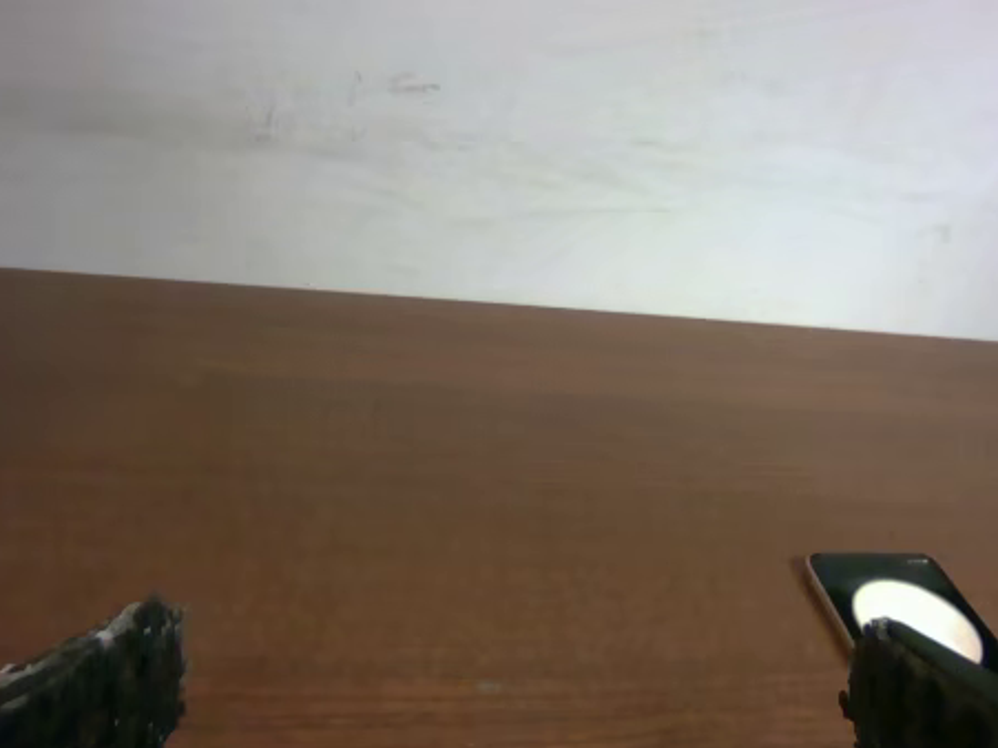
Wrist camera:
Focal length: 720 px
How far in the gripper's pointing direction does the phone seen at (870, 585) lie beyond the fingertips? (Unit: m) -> About 0.208 metres.
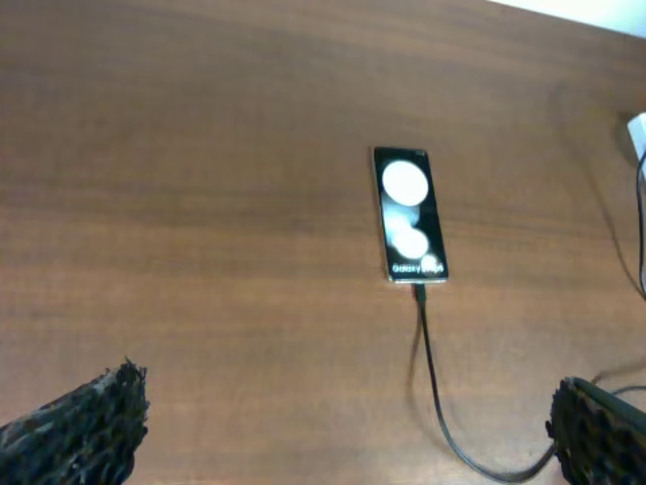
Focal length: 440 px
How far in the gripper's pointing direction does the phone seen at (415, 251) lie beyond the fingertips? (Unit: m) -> About 0.354 metres.
